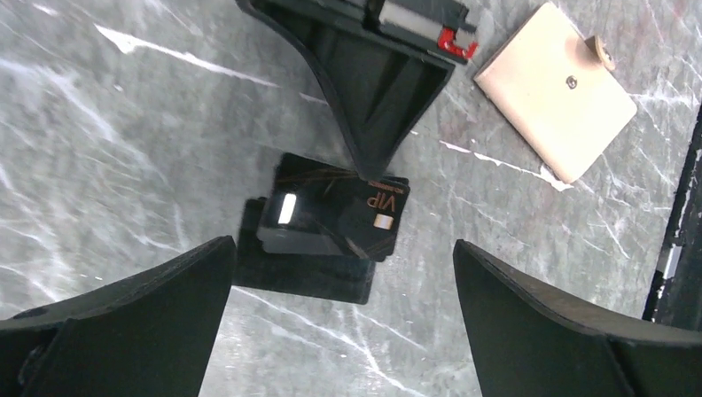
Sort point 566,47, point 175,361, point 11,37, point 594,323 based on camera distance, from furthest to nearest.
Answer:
1. point 566,47
2. point 11,37
3. point 175,361
4. point 594,323

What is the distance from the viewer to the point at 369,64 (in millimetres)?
178

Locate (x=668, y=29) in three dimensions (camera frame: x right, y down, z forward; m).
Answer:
(0.255, -0.135, 0.300)

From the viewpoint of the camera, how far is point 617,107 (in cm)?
26.7

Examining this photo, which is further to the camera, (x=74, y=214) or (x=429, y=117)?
(x=429, y=117)

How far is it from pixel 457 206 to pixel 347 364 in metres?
0.131

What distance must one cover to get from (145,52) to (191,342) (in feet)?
0.581

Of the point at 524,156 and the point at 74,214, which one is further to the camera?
the point at 524,156

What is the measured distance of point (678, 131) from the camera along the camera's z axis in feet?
1.010

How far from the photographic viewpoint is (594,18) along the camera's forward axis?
0.284m

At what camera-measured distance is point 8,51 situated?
203 millimetres

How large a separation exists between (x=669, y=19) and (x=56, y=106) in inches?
17.13

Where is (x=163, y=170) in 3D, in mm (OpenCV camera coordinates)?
(-108, -16, 223)

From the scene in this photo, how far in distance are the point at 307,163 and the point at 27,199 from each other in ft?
0.501

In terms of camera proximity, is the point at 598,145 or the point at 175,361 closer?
the point at 175,361

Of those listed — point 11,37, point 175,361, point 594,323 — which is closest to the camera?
point 594,323

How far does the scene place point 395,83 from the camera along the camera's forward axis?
0.610 feet

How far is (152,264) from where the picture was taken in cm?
22.4

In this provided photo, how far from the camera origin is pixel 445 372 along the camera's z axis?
271 mm

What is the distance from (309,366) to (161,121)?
176 millimetres

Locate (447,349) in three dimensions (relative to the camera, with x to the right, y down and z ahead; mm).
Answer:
(69, 108, 270)

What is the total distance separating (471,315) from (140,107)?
0.206 meters

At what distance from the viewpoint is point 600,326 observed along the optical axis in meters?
0.069
